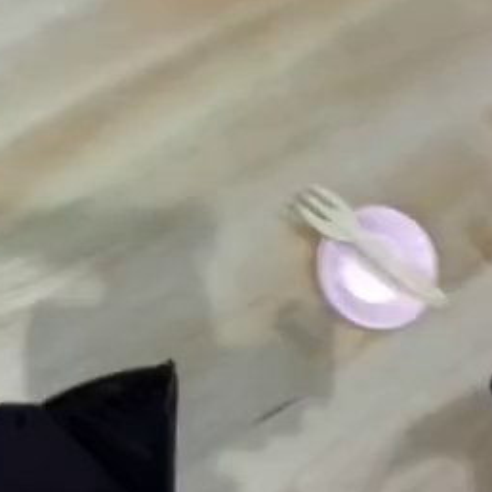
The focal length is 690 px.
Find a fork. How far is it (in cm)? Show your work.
Location: (321, 205)
Opposite edges: (302, 192), (438, 306)
Apparent span = sqrt((438 - 302)^2 + (306 - 192)^2) = 177 px
Actual span: about 11.6 cm
Depth = focal length * actual span / apparent span = 690 * 11.6 / 177 = 45.2 cm
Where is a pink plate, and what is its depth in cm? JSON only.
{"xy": [363, 296], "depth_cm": 45.7}
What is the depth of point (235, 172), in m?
0.449
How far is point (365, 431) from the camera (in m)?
0.459
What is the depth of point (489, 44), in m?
0.480
